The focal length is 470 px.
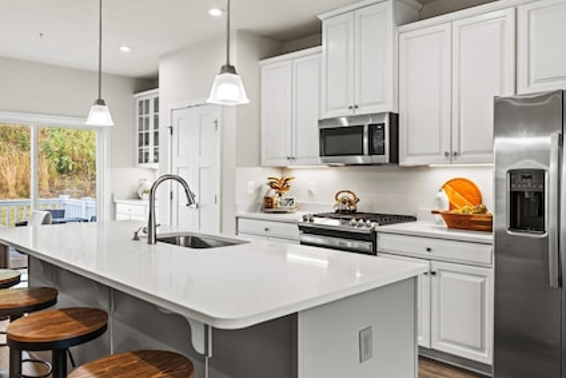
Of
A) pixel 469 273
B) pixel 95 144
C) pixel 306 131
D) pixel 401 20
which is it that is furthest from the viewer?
pixel 95 144

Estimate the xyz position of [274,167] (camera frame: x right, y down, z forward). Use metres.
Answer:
(-0.09, -0.22, 4.99)

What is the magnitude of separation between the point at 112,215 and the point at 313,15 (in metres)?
4.25

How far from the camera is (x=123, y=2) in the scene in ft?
13.1

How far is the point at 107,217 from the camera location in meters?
6.85

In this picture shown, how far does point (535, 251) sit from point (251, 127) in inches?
119

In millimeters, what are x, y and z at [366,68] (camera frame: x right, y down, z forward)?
(675, -968, 3788)

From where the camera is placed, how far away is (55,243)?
96.8 inches

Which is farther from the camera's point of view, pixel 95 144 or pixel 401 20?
pixel 95 144

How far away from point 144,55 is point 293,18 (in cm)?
223

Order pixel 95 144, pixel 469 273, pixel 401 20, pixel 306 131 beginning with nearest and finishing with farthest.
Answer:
pixel 469 273
pixel 401 20
pixel 306 131
pixel 95 144

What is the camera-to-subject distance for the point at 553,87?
2.81 metres

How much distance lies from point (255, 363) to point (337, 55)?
2976mm

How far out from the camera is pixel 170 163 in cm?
552

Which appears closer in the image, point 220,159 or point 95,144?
point 220,159

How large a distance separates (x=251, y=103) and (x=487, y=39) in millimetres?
2391

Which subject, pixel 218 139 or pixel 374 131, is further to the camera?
pixel 218 139

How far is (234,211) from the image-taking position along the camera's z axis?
4692 mm

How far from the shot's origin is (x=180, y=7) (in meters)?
4.08

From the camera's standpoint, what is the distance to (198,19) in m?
4.38

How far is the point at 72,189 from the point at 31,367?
3.83 metres

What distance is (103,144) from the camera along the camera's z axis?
6849 mm

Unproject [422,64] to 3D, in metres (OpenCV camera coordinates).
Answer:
(1.04, -0.92, 3.48)
